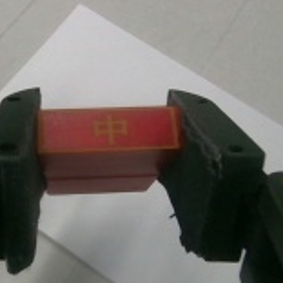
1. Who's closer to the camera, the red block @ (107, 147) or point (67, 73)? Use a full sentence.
Depth-wise, of the red block @ (107, 147) and point (67, 73), the nearer is the red block @ (107, 147).
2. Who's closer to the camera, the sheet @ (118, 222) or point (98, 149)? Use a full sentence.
Depth-wise, of the sheet @ (118, 222) and point (98, 149), the nearer is point (98, 149).
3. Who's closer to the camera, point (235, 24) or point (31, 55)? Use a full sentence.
Depth-wise, of point (235, 24) and point (31, 55), the nearer is point (31, 55).
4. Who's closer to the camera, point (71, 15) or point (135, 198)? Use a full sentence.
Depth-wise, of point (71, 15) and point (135, 198), the nearer is point (135, 198).
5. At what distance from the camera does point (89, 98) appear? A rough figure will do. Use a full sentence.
Looking through the camera, point (89, 98) is about 7 in away.
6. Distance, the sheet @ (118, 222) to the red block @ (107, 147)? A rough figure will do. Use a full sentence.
The red block @ (107, 147) lies at a distance from the sheet @ (118, 222) of about 3 in.
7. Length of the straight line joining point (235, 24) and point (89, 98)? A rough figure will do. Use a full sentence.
The real-world distance between point (235, 24) and point (89, 98) is approximately 4 in.
